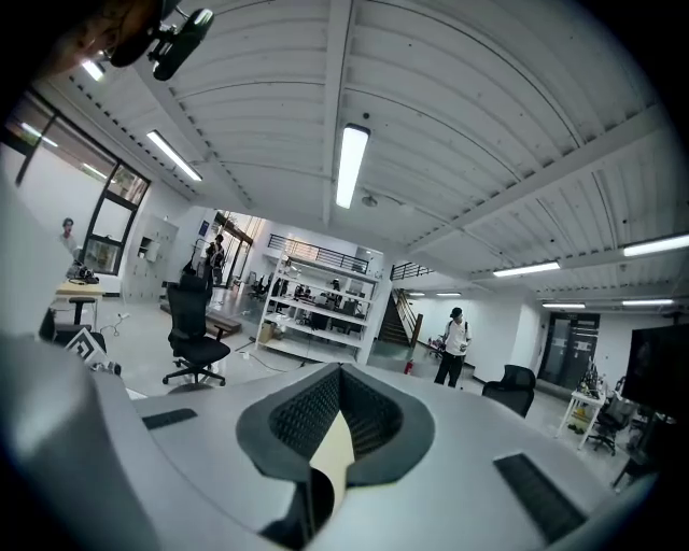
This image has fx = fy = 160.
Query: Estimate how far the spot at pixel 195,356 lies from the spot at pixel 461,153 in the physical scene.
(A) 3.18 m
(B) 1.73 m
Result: (A)
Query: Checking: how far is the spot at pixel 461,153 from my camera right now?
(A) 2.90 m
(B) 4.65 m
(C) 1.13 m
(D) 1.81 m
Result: (C)
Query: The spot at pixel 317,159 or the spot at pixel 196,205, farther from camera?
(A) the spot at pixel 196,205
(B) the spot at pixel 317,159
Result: (A)
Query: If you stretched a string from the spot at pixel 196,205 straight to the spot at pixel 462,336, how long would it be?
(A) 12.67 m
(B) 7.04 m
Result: (B)
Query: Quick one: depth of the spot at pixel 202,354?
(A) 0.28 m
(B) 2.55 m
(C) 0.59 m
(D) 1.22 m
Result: (D)
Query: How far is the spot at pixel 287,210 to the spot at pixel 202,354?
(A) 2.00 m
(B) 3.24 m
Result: (B)
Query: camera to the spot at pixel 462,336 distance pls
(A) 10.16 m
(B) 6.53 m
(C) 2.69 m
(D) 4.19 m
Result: (C)
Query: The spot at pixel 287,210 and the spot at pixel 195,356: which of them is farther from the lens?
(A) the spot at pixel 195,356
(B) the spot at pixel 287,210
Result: (B)
